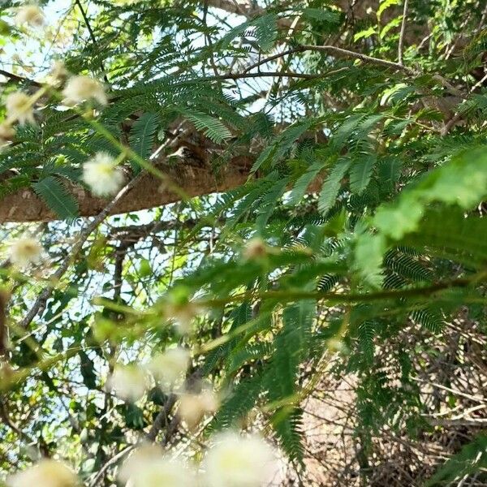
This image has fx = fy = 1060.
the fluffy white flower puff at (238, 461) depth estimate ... 0.306 meters
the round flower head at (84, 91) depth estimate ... 0.413 meters
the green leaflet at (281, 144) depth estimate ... 0.560 meters
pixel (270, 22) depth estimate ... 0.595 meters
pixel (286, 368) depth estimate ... 0.337 meters
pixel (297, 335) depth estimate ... 0.349 meters
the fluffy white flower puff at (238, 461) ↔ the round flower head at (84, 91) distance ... 0.173 meters
